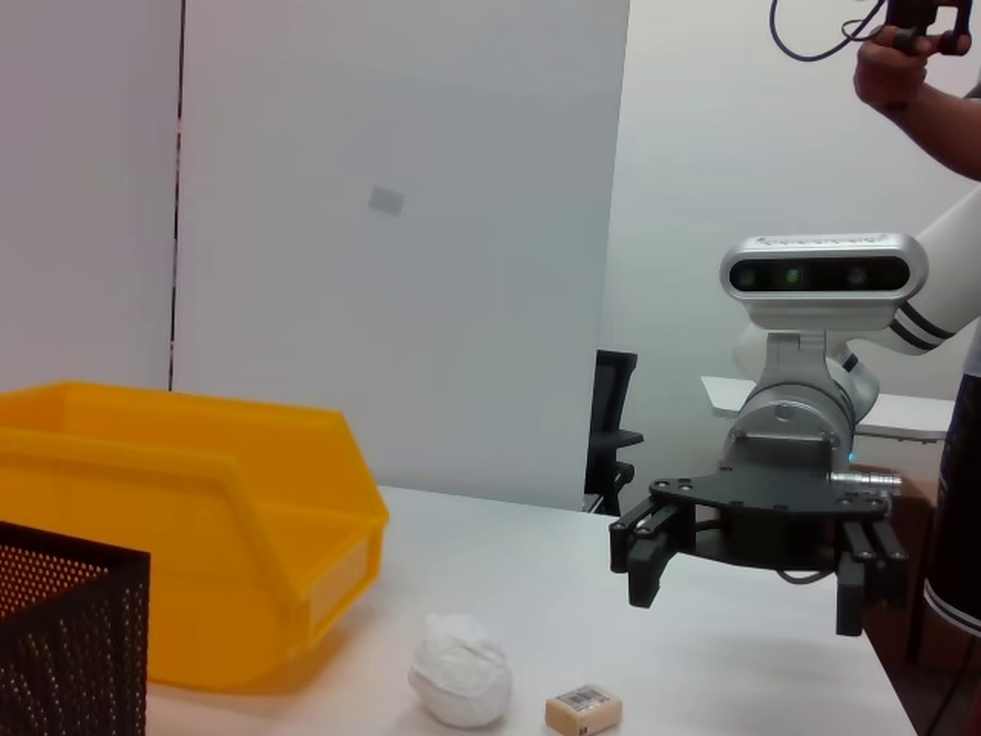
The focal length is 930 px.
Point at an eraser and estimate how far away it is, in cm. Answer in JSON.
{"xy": [583, 707], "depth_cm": 44.7}
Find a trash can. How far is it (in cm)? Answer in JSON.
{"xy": [186, 523], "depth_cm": 44.0}
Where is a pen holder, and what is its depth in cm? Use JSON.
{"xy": [69, 635], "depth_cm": 29.2}
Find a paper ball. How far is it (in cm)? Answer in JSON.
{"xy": [462, 669], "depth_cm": 45.4}
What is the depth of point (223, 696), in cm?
46.0
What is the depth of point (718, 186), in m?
2.720
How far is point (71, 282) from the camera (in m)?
0.735
